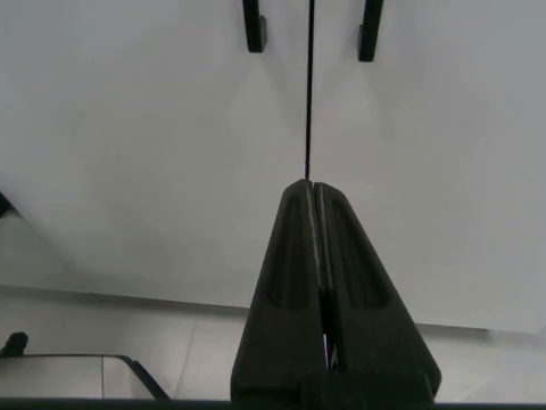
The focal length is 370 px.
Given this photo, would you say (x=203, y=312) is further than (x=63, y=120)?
Yes

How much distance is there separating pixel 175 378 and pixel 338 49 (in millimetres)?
625

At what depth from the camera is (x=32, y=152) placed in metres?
0.44

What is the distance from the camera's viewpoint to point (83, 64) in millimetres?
336

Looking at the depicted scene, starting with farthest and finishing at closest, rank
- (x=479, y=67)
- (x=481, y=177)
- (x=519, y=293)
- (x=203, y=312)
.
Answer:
1. (x=203, y=312)
2. (x=519, y=293)
3. (x=481, y=177)
4. (x=479, y=67)

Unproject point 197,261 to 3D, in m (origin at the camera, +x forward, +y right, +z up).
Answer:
(0.583, -0.117, -0.087)

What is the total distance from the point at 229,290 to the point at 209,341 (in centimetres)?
13.5

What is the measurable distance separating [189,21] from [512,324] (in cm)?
62.0

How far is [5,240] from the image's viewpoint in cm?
59.0

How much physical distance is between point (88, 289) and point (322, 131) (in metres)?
0.59

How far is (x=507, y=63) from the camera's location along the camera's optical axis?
0.26 m

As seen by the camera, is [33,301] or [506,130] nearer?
[506,130]

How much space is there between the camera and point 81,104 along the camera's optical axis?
1.220ft

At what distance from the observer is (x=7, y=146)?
0.43 m

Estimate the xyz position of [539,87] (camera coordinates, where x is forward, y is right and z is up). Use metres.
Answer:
(0.272, 0.201, 0.089)

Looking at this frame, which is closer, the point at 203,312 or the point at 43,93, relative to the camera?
the point at 43,93

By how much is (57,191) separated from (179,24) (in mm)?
313

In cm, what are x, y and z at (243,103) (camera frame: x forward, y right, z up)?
(33.1, -2.6, 9.1)

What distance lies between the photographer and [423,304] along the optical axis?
55.6 cm

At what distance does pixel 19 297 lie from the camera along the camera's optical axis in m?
0.77

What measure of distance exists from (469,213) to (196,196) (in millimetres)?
310

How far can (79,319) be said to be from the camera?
0.74 metres

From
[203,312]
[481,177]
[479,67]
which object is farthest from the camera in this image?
[203,312]
